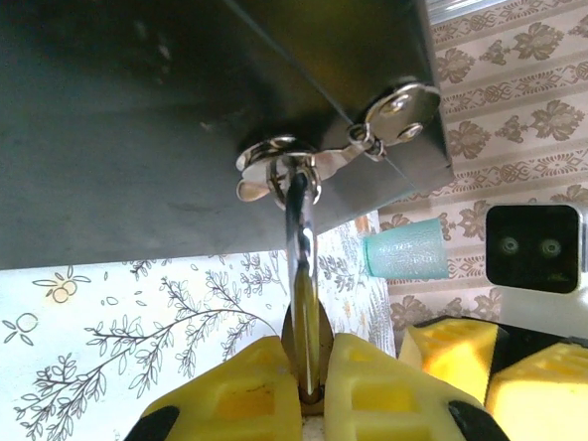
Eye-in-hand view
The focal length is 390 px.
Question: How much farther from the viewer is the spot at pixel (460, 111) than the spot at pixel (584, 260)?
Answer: 49.3cm

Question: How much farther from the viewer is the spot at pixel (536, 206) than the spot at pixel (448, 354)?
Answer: 5.3cm

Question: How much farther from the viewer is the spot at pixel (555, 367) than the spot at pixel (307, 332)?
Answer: 5.1cm

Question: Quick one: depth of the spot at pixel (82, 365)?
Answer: 13.2cm

